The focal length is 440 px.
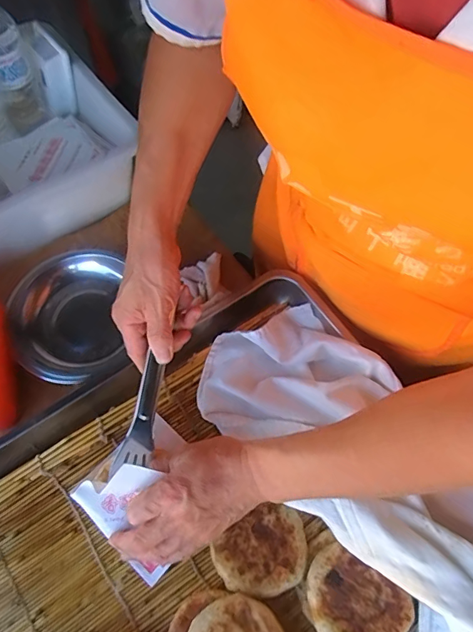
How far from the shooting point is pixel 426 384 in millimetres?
346

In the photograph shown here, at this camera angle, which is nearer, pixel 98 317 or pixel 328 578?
pixel 328 578

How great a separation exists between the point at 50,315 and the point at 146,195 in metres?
0.223

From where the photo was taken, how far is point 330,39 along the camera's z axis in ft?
0.678

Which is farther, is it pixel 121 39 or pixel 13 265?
pixel 121 39

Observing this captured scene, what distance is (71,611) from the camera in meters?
0.426

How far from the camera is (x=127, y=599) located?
0.433 meters

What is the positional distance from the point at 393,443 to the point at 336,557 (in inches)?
6.84

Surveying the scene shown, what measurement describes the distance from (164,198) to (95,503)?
304mm

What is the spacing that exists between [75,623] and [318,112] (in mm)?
488

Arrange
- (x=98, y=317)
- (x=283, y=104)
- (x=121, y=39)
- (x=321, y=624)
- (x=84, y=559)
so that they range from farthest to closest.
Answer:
1. (x=121, y=39)
2. (x=98, y=317)
3. (x=84, y=559)
4. (x=321, y=624)
5. (x=283, y=104)

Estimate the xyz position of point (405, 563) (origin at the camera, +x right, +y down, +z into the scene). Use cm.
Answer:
(14.7, 21.5, 38.2)

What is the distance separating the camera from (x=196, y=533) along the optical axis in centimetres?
40.4

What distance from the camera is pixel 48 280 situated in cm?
55.3

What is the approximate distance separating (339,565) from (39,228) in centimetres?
52.0

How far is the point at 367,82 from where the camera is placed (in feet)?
0.671

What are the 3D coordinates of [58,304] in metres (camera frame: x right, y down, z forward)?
(-0.224, -0.015, 0.557)

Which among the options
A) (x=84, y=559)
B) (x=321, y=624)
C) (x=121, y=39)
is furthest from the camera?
(x=121, y=39)

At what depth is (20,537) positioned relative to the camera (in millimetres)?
451

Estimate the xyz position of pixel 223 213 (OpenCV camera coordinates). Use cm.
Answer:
(-2.1, -16.0, 70.5)

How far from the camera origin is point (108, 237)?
641 millimetres

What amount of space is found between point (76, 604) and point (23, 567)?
0.216ft

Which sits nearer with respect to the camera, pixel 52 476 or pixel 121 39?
pixel 52 476
